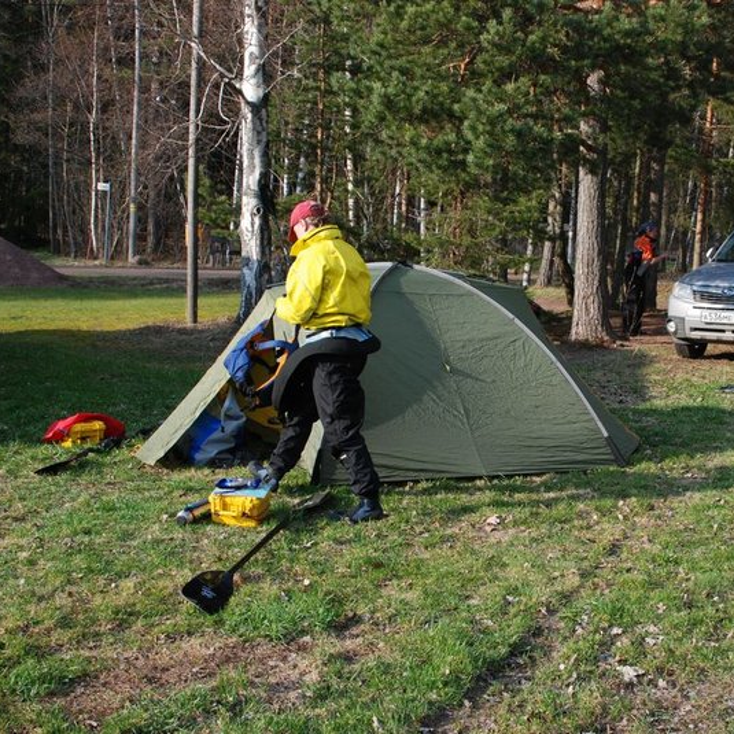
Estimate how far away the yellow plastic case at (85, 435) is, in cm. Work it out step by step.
Opposite edges: (60, 442), (103, 440)
Physical size: about 33.5 cm
Apparent size = sqrt((103 - 60)^2 + (442 - 440)^2) = 43 px
Focal length: about 1090 px
Distance = focal length * physical size / apparent size = 1090 * 33.5 / 43 = 849.2 cm
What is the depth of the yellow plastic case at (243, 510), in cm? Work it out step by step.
Opposite edges: (209, 507), (270, 507)
Physical size: about 35.8 cm
Apparent size = 270 - 209 = 61 px
Distance = focal length * physical size / apparent size = 1090 * 35.8 / 61 = 639.7 cm
